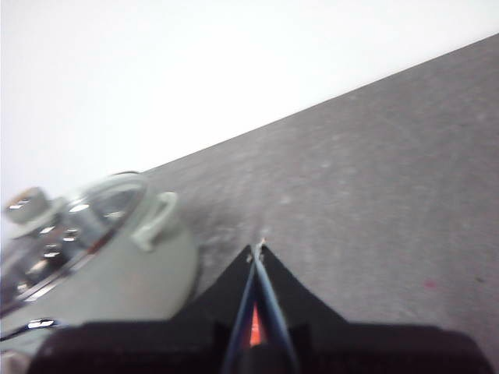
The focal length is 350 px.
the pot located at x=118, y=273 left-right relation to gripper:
left
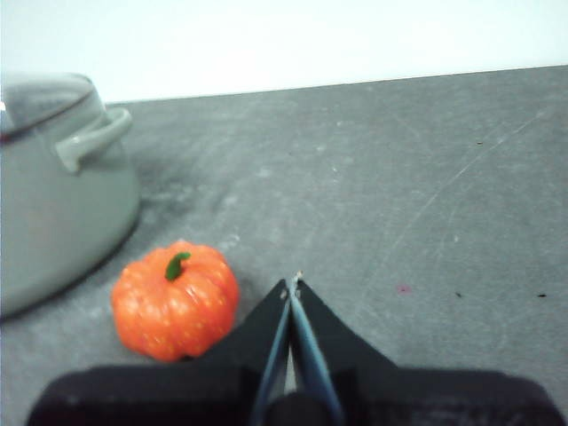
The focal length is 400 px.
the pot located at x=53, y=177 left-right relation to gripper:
left
